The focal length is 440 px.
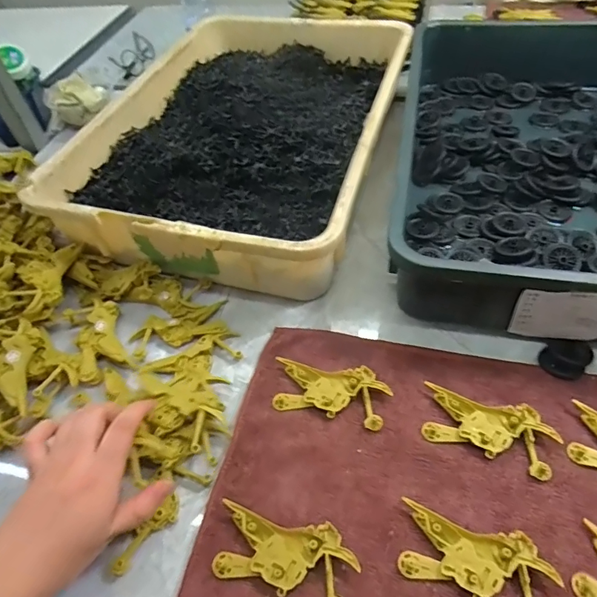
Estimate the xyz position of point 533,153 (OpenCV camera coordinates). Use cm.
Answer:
(29.9, -18.6, 55.5)

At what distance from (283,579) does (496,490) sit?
173 millimetres

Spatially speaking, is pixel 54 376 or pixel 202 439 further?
pixel 54 376

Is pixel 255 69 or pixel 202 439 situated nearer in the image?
pixel 202 439

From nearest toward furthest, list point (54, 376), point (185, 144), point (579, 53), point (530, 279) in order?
point (530, 279), point (54, 376), point (185, 144), point (579, 53)

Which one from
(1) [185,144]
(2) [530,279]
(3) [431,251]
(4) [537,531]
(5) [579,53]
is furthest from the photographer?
(5) [579,53]

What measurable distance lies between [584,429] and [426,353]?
0.139 metres

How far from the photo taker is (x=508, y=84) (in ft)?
2.234

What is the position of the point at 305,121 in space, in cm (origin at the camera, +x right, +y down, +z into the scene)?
(0.9, -23.6, 58.3)

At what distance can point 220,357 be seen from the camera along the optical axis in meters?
0.438

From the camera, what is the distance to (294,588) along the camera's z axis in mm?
303

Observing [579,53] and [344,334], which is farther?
[579,53]

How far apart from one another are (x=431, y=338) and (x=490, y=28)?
522mm

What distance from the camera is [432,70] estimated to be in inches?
27.89

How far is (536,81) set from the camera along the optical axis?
2.221ft

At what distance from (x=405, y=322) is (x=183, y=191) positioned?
31.5 centimetres

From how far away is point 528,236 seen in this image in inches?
18.86

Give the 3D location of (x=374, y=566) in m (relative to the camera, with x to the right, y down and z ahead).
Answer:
(0.055, 0.192, 0.311)

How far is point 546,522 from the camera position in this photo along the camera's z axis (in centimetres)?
32.0

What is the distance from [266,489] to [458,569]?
0.487 feet

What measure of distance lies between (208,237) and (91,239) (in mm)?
163

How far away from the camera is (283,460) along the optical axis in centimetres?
36.3

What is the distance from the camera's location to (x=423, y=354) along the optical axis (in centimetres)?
40.9
